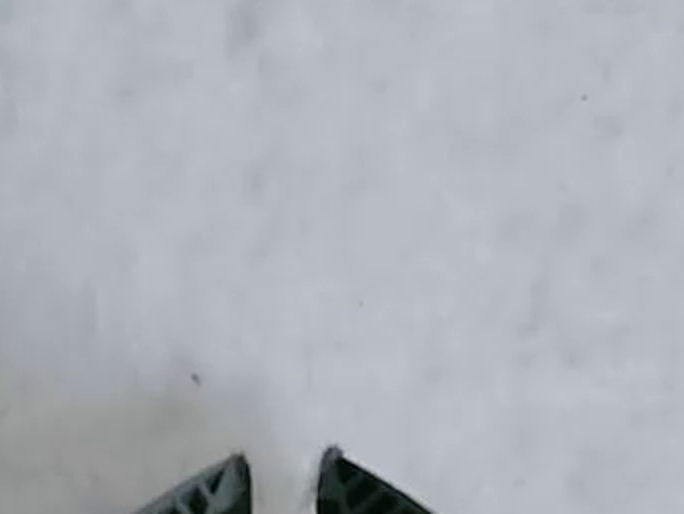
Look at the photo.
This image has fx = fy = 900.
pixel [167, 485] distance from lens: 140 millimeters
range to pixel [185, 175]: 156 millimeters
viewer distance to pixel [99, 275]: 150 millimeters
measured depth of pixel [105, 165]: 156 millimeters
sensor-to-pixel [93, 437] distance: 142 millimeters
